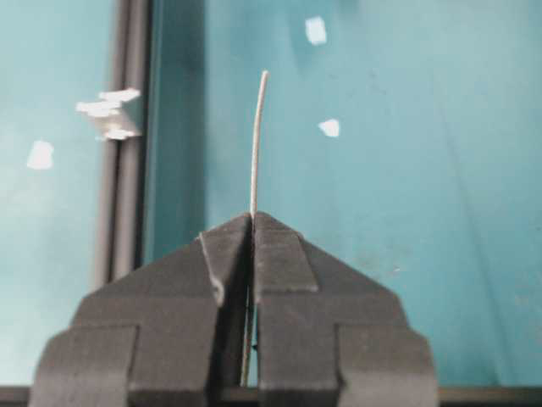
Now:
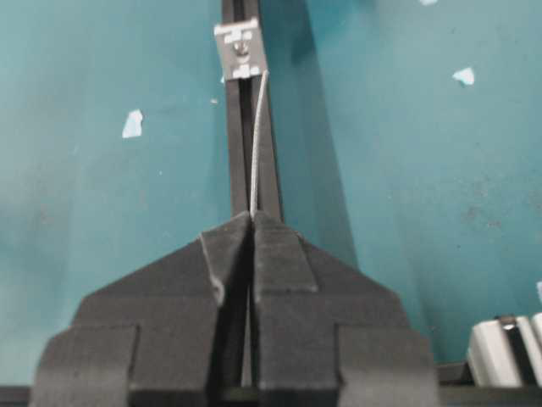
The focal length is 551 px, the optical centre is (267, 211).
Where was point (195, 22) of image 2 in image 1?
[106, 47]
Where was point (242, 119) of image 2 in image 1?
[116, 175]
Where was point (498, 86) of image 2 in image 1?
[357, 141]
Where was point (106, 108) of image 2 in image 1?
[20, 136]
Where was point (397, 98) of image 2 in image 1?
[269, 146]
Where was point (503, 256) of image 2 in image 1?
hidden
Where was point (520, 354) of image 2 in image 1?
out of view
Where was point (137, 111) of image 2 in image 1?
[42, 142]
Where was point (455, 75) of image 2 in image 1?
[319, 125]
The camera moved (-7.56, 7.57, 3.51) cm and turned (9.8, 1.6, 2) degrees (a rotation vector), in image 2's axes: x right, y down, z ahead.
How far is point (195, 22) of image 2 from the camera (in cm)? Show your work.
In image 1: (106, 47)
Lens distortion: small
With the camera's turn undone = (106, 47) rotated by (-9.8, -1.6, -2) degrees = (91, 150)
Shift in y = 150 − 22 = 128 px
Pixels from centre = 150 − 211 = -61 px
Depth = (focal length × move down − pixels from centre × move ahead) ÷ shift = (551 × 7.57 − (-61) × 3.51) ÷ 128 = (4171.07 − (-214.11)) ÷ 128 = 4385.18 ÷ 128 = 34.3 cm
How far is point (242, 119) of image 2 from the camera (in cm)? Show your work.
In image 1: (116, 175)
Lens distortion: small
With the camera's turn undone = (116, 175) rotated by (-9.8, -1.6, -2) degrees = (99, 275)
Shift in y = 275 − 119 = 156 px
Pixels from centre = 275 − 211 = 64 px
Depth = (focal length × move down − pixels from centre × move ahead) ÷ shift = (551 × 7.57 − 64 × 3.51) ÷ 156 = (4171.07 − 224.64) ÷ 156 = 3946.43 ÷ 156 = 25.3 cm
